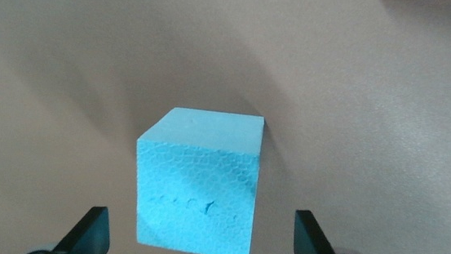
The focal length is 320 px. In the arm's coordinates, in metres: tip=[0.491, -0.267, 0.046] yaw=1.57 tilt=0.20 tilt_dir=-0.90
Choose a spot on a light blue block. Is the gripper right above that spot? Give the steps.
Light blue block: at (198, 156)
Spot straight below the gripper: (202, 226)
Error right in the image ≈ 0.001 m
Error up in the image ≈ 0.042 m
Image right, in the arm's axes = (cos(yaw), sin(yaw)) = (cos(1.57), sin(1.57)) = (0.001, 1.000)
Image up, in the arm's axes = (-sin(yaw), cos(yaw)) = (-1.000, 0.001)
Move = error right · image right + error up · image up = 0.001 · (0.001, 1.000) + 0.042 · (-1.000, 0.001) = (-0.042, 0.001) m
Goal = tip + move = (0.491, -0.267) + (-0.042, 0.001) = (0.449, -0.266) m
Distance to move = √((-0.042)² + 0.001²) = 0.042 m
Lined up (within 0.02 m)? 0.042 ≥ 0.02, so no
